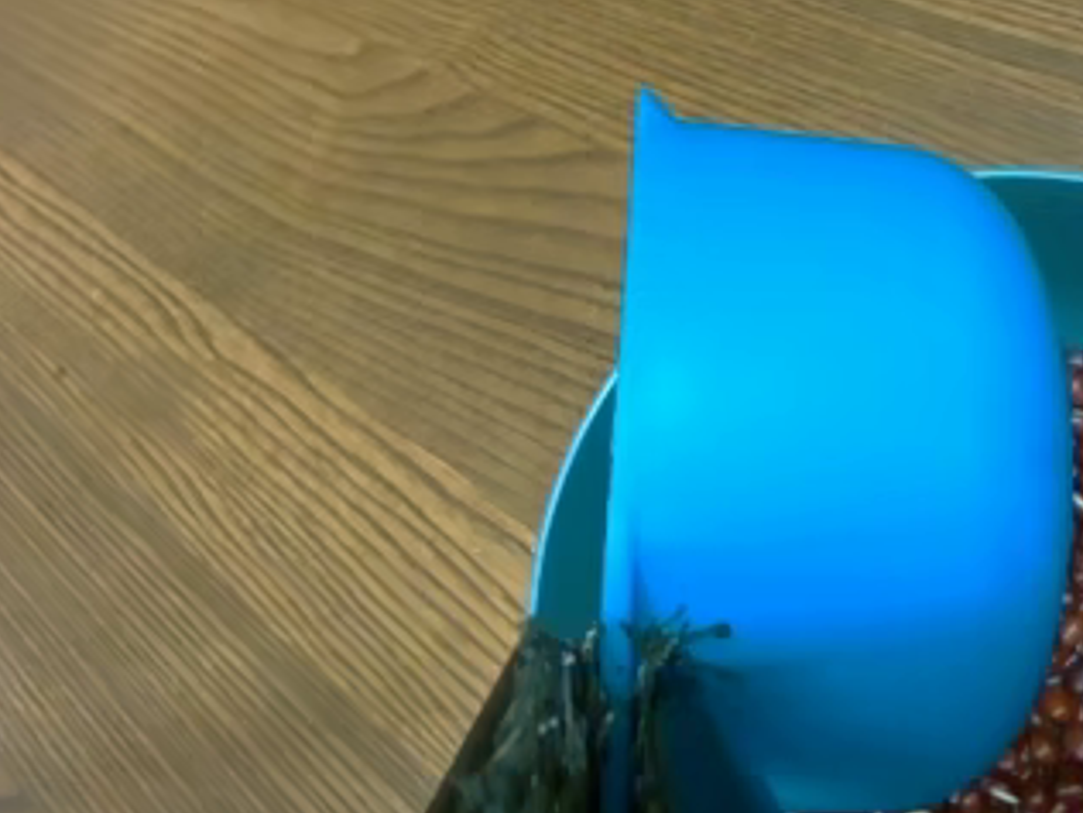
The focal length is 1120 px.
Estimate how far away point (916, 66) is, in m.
0.360
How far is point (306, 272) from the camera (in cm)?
41.3
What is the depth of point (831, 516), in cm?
9.6
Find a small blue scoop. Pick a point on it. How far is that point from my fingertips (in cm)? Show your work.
Where the fingertips would meet: at (628, 697), depth ≈ 9.5 cm
Small blue scoop: at (841, 519), depth ≈ 9.6 cm
Ahead = object depth - fingertip depth = 9.6 - 9.5 = 0.1 cm
Right of the fingertips ≈ 1.8 cm
Down from the fingertips ≈ -1.5 cm
Distance = sqrt(ahead^2 + right^2 + down^2) = sqrt(0.1^2 + 1.8^2 + (-1.5)^2) = 2.3 cm
